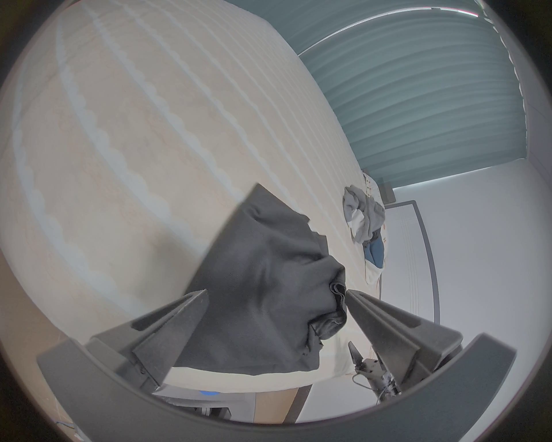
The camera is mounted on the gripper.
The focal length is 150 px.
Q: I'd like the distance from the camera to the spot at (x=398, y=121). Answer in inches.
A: Somewhere near 37.9 in.
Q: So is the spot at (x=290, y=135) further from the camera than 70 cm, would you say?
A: no
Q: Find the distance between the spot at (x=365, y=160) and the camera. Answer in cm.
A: It's about 143.7 cm away.
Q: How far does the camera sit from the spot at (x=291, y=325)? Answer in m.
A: It's 0.182 m away.
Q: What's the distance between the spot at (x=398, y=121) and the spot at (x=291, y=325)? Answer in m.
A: Roughly 1.730 m.
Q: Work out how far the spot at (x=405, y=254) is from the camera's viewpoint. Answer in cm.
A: Estimated at 94.4 cm.
